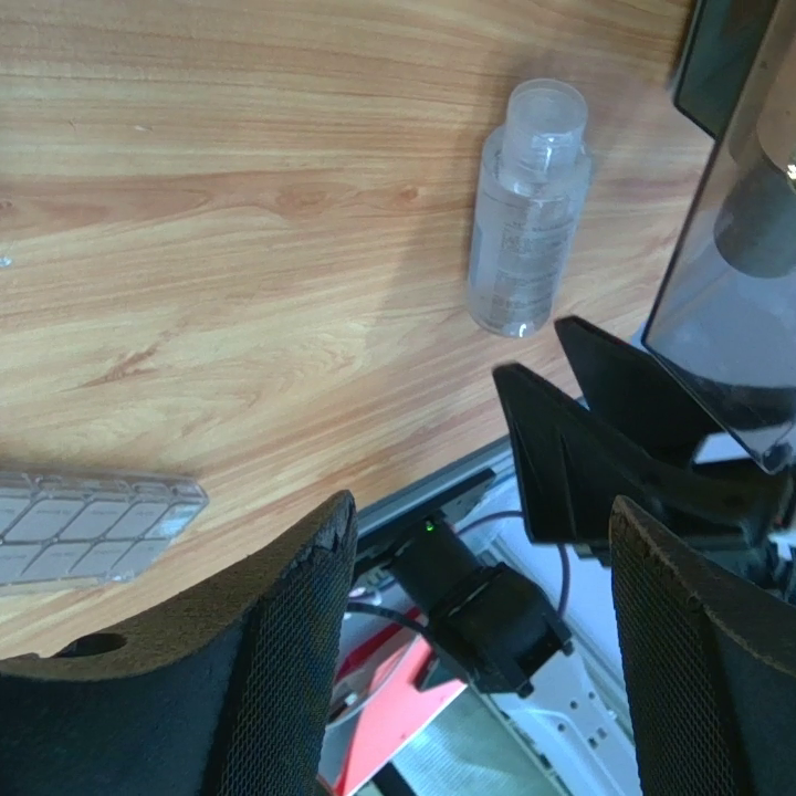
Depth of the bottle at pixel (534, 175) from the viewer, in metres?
0.257 m
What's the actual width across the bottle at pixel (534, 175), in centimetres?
4.1 cm
